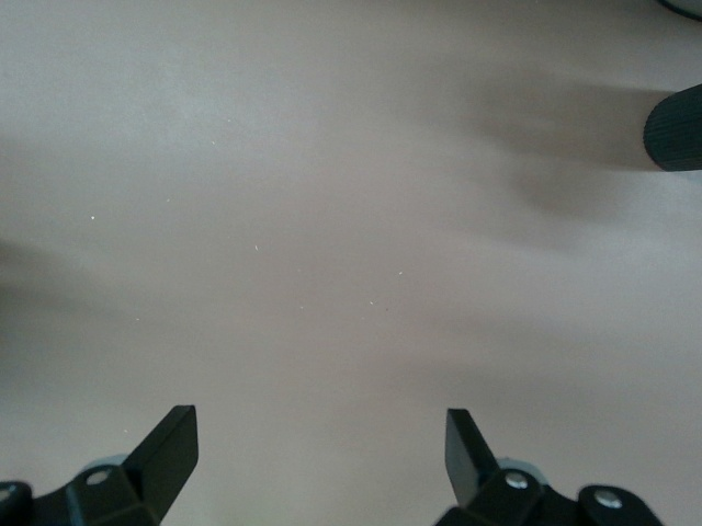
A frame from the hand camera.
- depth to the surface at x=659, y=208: 53.5 cm
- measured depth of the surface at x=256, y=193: 54.7 cm
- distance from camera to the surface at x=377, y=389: 58.6 cm
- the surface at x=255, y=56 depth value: 52.1 cm
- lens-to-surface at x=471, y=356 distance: 57.4 cm
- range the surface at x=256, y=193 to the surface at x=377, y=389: 31.1 cm
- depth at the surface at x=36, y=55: 52.8 cm
